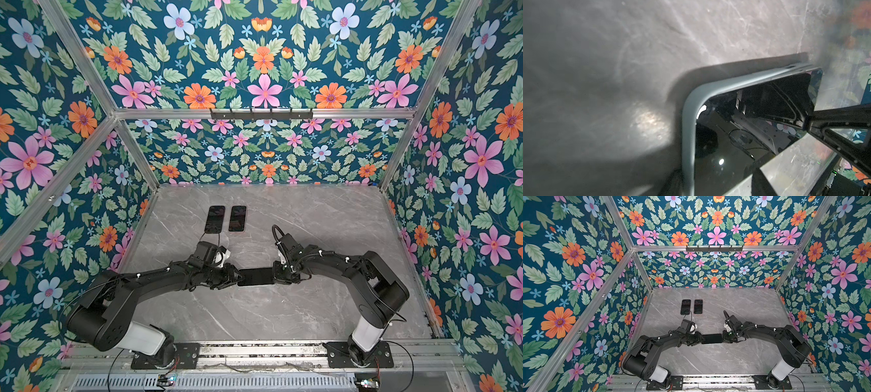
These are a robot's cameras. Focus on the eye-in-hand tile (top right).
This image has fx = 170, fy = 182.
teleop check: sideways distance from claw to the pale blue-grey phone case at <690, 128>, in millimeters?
Left 13mm

